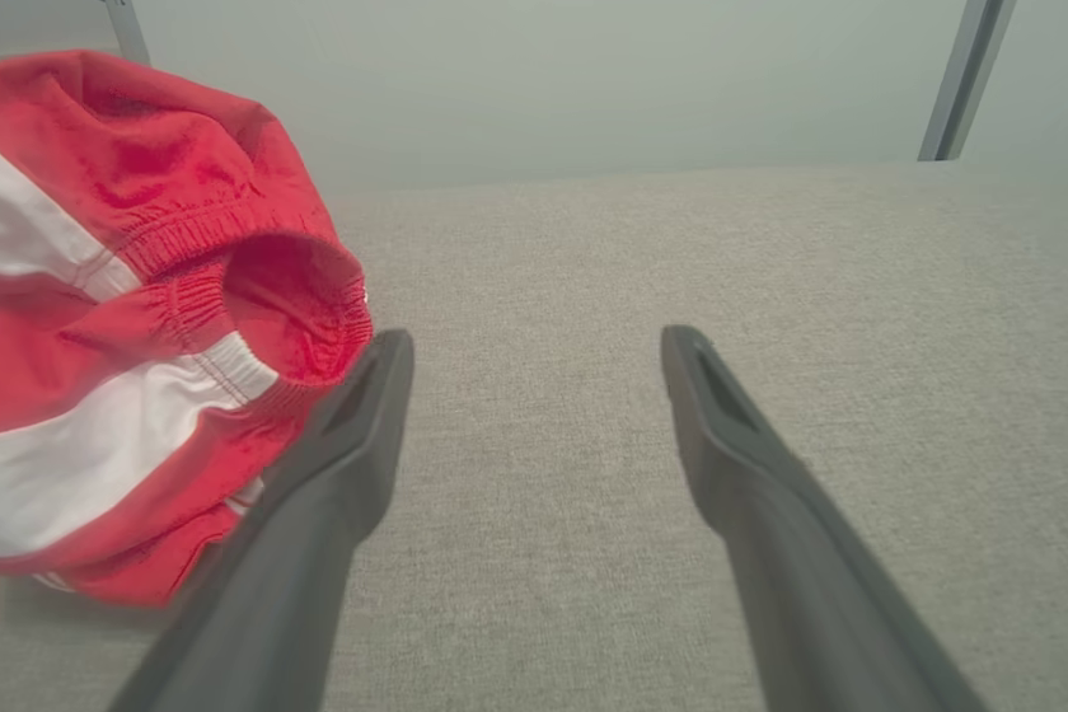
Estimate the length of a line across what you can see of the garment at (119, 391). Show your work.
True size ≈ 18.3 cm
Opposite edges: (68, 586), (200, 87)
Size in the image = √((200 − 68)² + (586 − 87)²) = 516 px
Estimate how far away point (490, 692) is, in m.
0.177
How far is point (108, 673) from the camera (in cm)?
18.1
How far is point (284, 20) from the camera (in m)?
0.653
